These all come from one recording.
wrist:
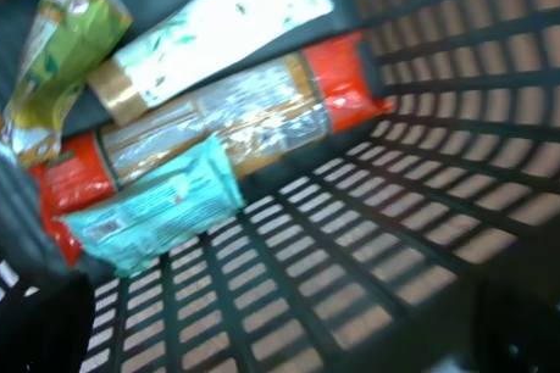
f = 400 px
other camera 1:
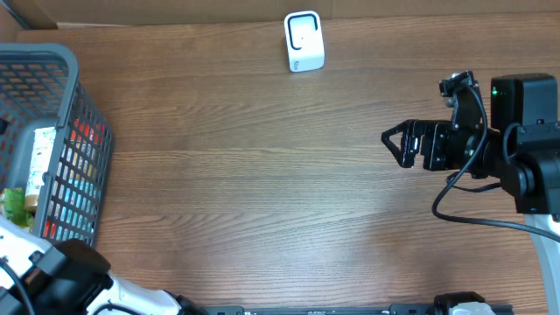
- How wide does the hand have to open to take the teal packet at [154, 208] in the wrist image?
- 6.1cm
